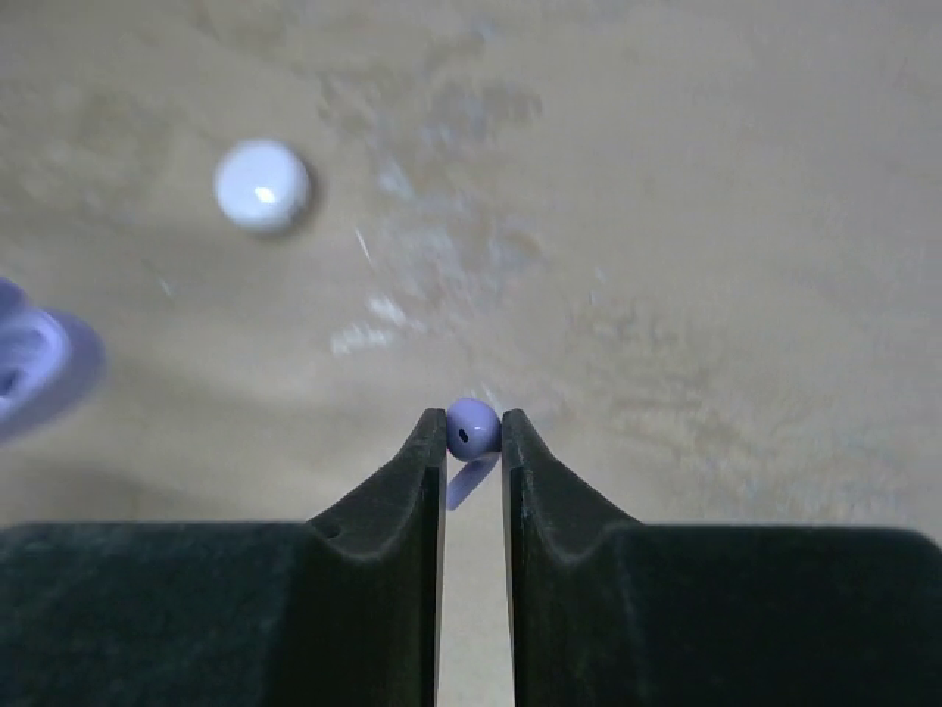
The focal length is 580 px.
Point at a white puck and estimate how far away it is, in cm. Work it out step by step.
Pixel: (262, 183)
Edges: (215, 186), (309, 186)
Apparent size = 309 - 215 = 94 px
Real size ≈ 5.0 cm
Depth = focal length * real size / apparent size = 580 * 5.0 / 94 = 30.9 cm
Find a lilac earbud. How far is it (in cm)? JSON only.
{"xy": [473, 419], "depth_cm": 14.2}
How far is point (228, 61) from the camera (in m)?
0.343
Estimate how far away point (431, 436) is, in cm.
12.1
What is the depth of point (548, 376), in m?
0.280
